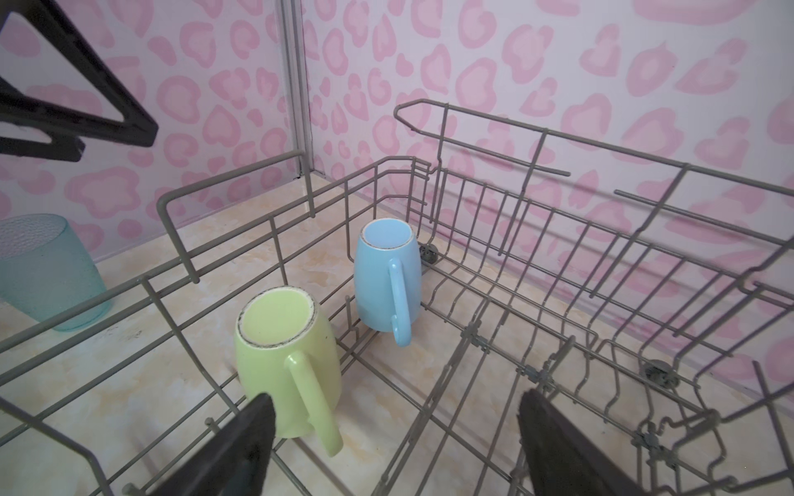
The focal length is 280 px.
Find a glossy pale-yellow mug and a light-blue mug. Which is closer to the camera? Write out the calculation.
Glossy pale-yellow mug: at (285, 343), depth: about 19.1 cm
Light-blue mug: at (387, 271), depth: about 27.7 cm
Depths: 19.1 < 27.7
Closer: glossy pale-yellow mug
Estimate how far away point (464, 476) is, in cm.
26.6
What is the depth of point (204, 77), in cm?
49.6
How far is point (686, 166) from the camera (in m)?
0.241
